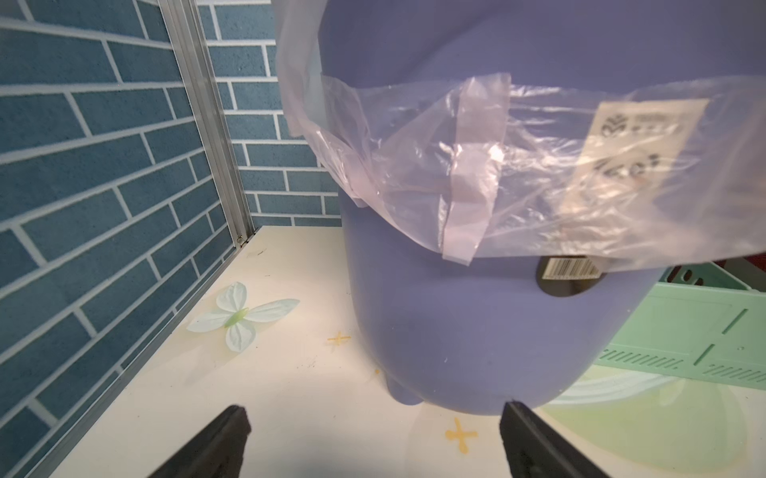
Quick one: depth of the mint green file organiser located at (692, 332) in meters? Around 0.208 metres.
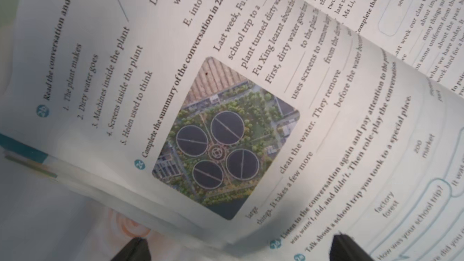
Quick one: depth of the book in meters? Around 0.107 metres.
